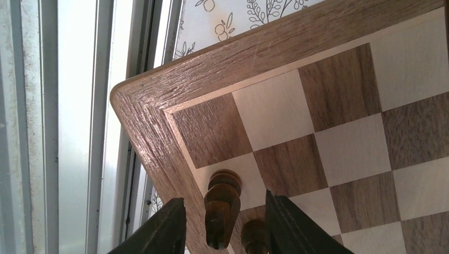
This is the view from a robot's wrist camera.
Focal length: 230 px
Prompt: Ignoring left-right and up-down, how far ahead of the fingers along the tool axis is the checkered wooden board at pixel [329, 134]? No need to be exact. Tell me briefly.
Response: Roughly 23 millimetres ahead of the tips.

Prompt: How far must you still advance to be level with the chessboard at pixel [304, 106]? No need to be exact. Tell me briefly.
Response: 25 millimetres forward.

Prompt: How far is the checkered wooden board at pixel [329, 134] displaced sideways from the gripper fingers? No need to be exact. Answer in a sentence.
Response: It's 46 millimetres right.

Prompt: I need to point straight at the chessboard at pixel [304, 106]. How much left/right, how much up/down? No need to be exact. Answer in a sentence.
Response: That's 33 millimetres right and 37 millimetres up.

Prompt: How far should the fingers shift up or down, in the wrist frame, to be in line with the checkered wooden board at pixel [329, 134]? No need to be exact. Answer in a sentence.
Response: Jog 24 millimetres up.

